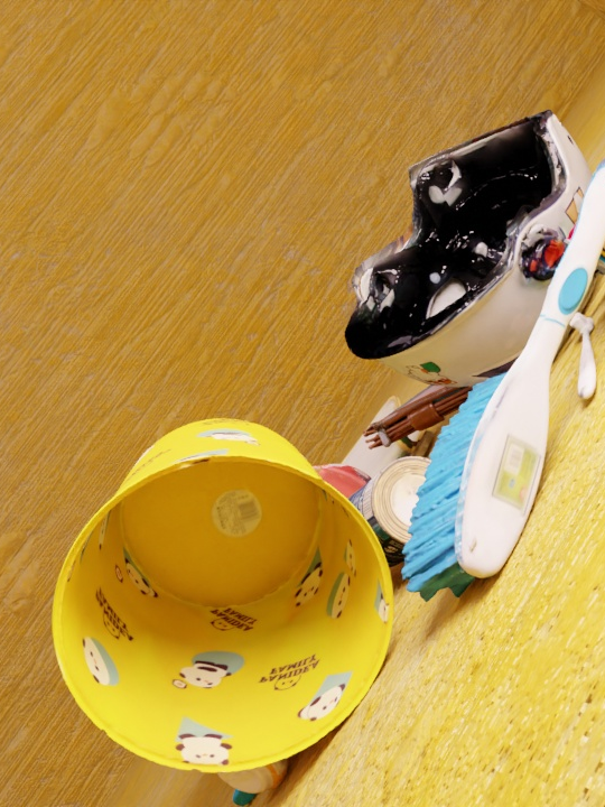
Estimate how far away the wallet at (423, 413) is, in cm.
105.0
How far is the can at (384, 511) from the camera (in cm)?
86.5
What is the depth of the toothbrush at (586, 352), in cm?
75.0
